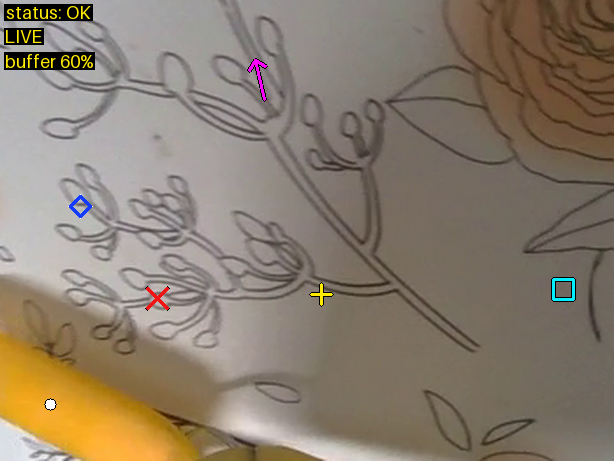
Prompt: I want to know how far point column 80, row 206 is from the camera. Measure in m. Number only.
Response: 0.099

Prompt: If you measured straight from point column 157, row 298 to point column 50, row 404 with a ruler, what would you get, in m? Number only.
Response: 0.025

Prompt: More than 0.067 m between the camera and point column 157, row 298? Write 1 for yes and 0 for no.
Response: 1

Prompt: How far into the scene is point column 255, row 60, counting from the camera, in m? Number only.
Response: 0.086

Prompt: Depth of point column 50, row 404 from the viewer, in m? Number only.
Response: 0.105

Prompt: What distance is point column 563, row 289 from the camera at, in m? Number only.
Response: 0.088

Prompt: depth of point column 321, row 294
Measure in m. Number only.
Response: 0.095

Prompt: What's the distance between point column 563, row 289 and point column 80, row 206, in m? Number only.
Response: 0.067

